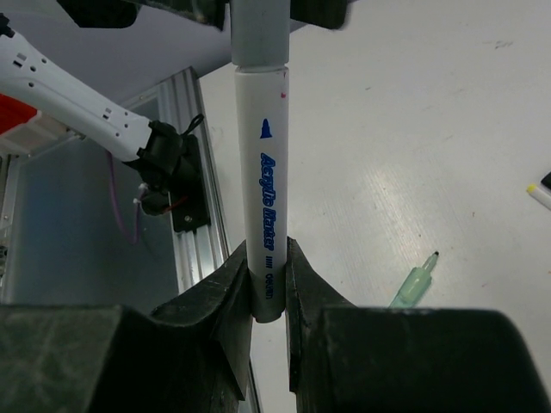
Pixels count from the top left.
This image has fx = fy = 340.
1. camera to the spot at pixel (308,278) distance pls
98 millimetres
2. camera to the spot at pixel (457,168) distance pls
487 millimetres
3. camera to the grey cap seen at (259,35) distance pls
74 millimetres
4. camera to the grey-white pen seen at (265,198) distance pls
95 millimetres
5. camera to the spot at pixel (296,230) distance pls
535 millimetres
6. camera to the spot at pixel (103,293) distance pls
611 millimetres
